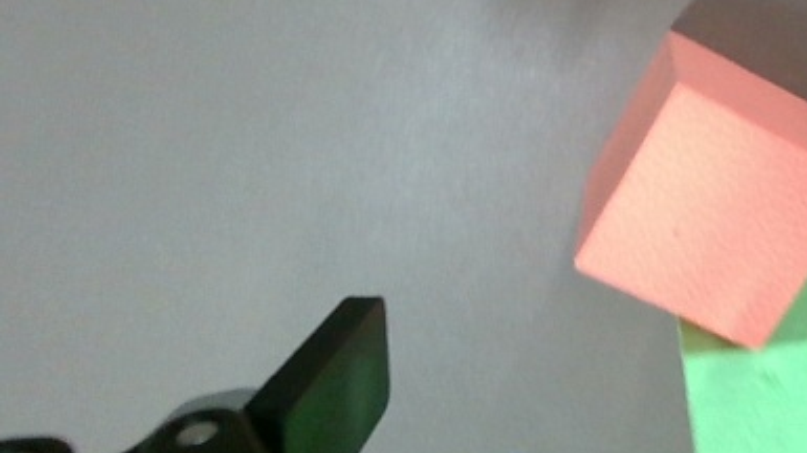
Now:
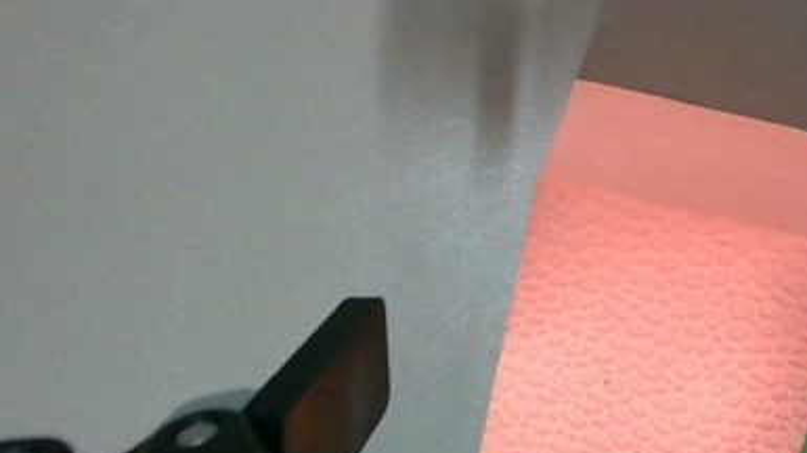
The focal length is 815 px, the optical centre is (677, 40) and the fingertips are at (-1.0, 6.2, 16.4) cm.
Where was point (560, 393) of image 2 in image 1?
[642, 231]
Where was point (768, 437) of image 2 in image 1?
[768, 292]
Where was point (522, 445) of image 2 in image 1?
[606, 264]
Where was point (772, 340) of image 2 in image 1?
[791, 228]
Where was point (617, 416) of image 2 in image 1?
[675, 257]
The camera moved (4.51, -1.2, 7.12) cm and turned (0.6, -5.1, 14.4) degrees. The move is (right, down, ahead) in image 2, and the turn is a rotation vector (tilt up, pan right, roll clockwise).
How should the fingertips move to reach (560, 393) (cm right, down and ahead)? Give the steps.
Same point in image 1: (642, 231)
Lens distortion: small
Corrected for the turn = (642, 231) rotated by (-0.6, 5.1, -14.4) degrees = (764, 234)
Disparity in x = 764 - 560 = 204 px
Pixels from centre = 764 - 677 = 87 px
Depth = (focal length * move right - pixels from centre * move ahead) / disparity = (815 * 4.51 - 87 * 7.12) / 204 = (3675.65 - 619.44) / 204 = 3056.21 / 204 = 15.0 cm
Right of the camera = (x - centre x) * depth / focal length = (560 - 677) * 15.0 / 815 = -2.2 cm
Down from the camera = (y - centre y) * depth / focal length = (393 - 40) * 15.0 / 815 = 6.5 cm
Offset = (right, down, depth) - fingertips = (-2.2, 6.5, 15.0) - (-1.0, 6.2, 16.4) = (-1.2, 0.3, -1.4) cm
Would closing now pinch that exact spot? yes
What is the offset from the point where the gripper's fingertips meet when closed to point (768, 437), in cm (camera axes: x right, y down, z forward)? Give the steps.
Same point in image 1: (768, 292)
Lens distortion: small
Corrected for the turn = (768, 292) rotated by (-0.6, 5.1, -14.4) degrees = (905, 265)
Disparity in y = 265 - 437 = -172 px
Pixels from centre = 265 - 40 = 225 px
Depth = (focal length * move down - pixels from centre * move ahead) / disparity = (815 * (-1.2) - 225 * 7.12) / (-172) = (-978 - 1602) / (-172) = -2580 / (-172) = 15.0 cm
Right of the camera = (x - centre x) * depth / focal length = (768 - 677) * 15.0 / 815 = 1.7 cm
Down from the camera = (y - centre y) * depth / focal length = (437 - 40) * 15.0 / 815 = 7.3 cm
Offset = (right, down, depth) - fingertips = (1.7, 7.3, 15.0) - (-1.0, 6.2, 16.4) = (2.7, 1.1, -1.4) cm
Would closing now pinch that exact spot? maybe
